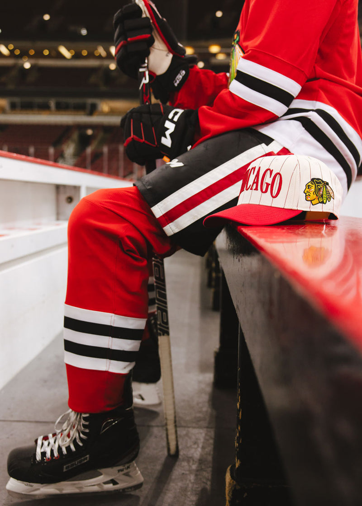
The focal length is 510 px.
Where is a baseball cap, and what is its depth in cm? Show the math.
Position in the image: (283, 193)
Edge pixels: (205, 218), (339, 181)
Size in pixels = sqrt((339 - 205)^2 + (218 - 181)^2) = 139 px
True size ≈ 25.1 cm
Depth = focal length * true size / size in pixels = 510 * 25.1 / 139 = 92.1 cm
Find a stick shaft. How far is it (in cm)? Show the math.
Position in the image: (163, 313)
Edge pixels: (144, 64), (172, 453)
Size in pixels = sqrt((172 - 144)^2 + (453 - 64)^2) = 390 px
True size ≈ 97.1 cm
Depth = focal length * true size / size in pixels = 510 * 97.1 / 390 = 127.0 cm
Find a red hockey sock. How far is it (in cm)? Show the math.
Position in the image: (107, 293)
Edge pixels: (92, 411), (121, 188)
Size in pixels = sqrt((121 - 92)^2 + (411 - 188)^2) = 225 px
True size ≈ 47.2 cm
Depth = focal length * true size / size in pixels = 510 * 47.2 / 225 = 107.0 cm
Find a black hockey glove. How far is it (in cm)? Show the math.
Position in the image: (158, 132)
Edge pixels: (125, 139), (197, 123)
Size in pixels = sqrt((197 - 125)^2 + (139 - 123)^2) = 74 px
True size ≈ 17.7 cm
Depth = focal length * true size / size in pixels = 510 * 17.7 / 74 = 122.0 cm
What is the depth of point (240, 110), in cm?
109.1
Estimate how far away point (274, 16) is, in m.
1.05
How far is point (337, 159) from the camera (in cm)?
113.2
